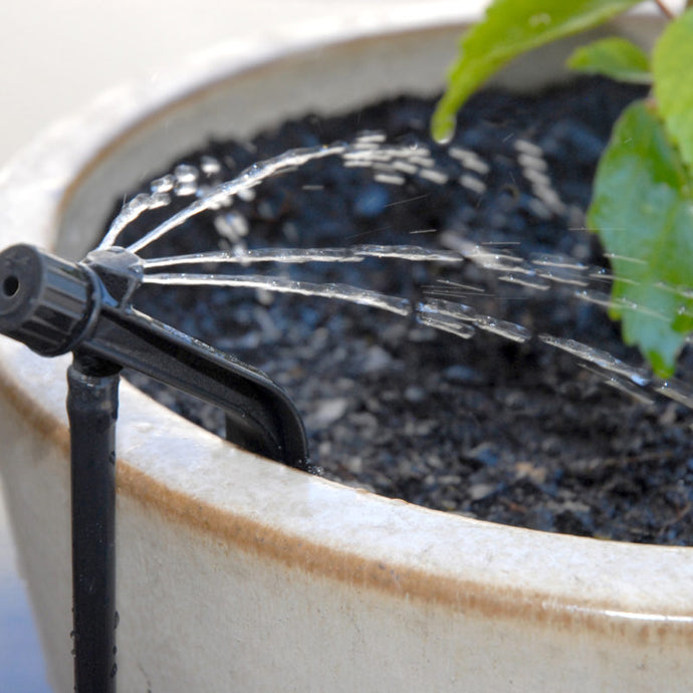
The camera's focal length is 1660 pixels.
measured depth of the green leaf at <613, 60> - 39.9cm.
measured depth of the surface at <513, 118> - 51.5cm.
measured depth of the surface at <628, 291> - 36.1cm.
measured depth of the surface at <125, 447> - 31.5cm.
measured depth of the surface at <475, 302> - 47.8cm.
